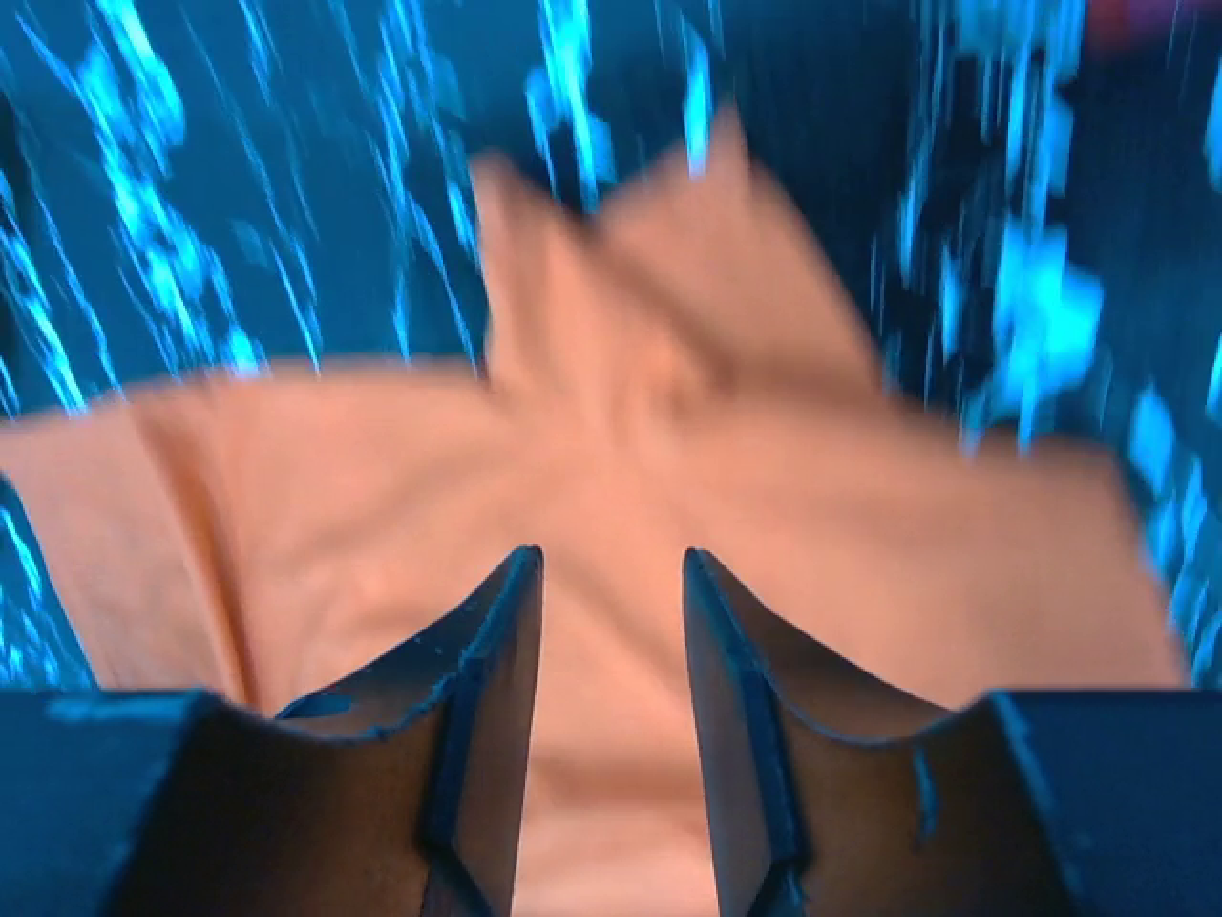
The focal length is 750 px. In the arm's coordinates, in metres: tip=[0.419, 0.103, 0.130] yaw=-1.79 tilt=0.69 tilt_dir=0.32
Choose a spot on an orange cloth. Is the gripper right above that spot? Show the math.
Orange cloth: pixel (249, 535)
Spot straight below the gripper: (744, 435)
Error right in the image ~ -0.243 m
Error up in the image ~ -0.074 m
Image right, in the arm's axes = (cos(yaw), sin(yaw)) = (cos(-1.79), sin(-1.79)) = (-0.217, -0.976)
Image up, in the arm's axes = (-sin(yaw), cos(yaw)) = (0.976, -0.217)
Move = error right * image right + error up * image up = -0.243 * (-0.217, -0.976) + (-0.074) * (0.976, -0.217) = (-0.019, 0.253) m
New position = tip + move = (0.419, 0.103) + (-0.019, 0.253) = (0.400, 0.356) m
Length of the move = sqrt((-0.019)**2 + 0.253**2) = 0.254 m
Lined up (within 0.02 m)? 0.254 >= 0.02, so no
